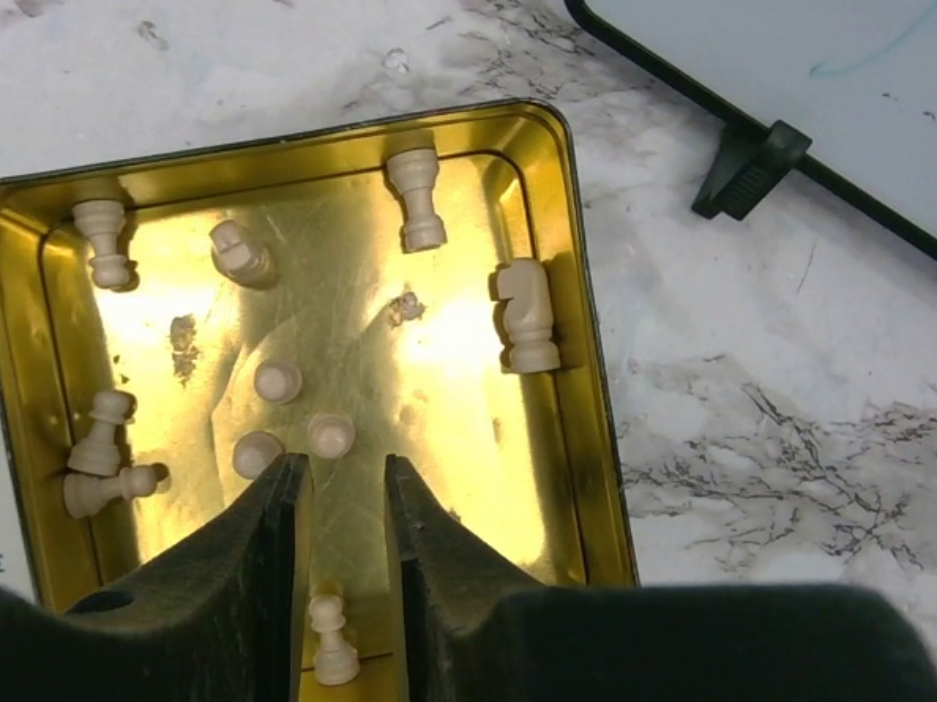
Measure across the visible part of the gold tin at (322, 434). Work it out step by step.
Physical span ~ 16.7 cm
Opposite edges: (17, 483), (606, 389)
Span in pixels = sqrt((606 - 17)**2 + (483 - 389)**2) = 596 px
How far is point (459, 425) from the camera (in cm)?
24.3
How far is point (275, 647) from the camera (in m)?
0.096
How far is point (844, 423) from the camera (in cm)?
25.5
